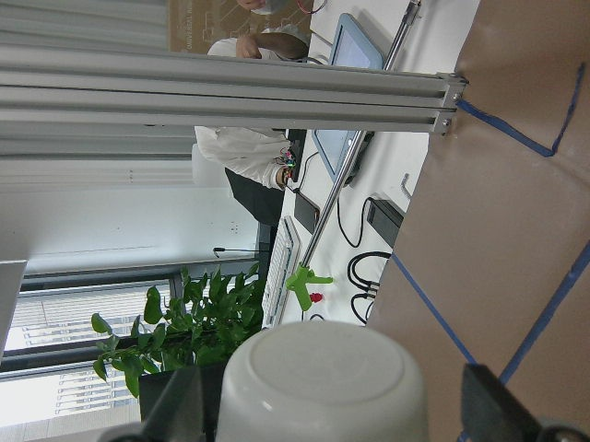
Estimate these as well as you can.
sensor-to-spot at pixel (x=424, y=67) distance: 66.7 cm
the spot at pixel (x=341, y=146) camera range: 89.3 cm
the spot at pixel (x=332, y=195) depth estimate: 85.0 cm
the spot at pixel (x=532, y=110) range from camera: 40.3 cm
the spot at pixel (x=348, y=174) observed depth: 82.0 cm
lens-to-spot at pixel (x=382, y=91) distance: 45.1 cm
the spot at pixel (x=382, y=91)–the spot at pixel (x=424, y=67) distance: 26.3 cm
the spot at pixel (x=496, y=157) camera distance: 44.6 cm
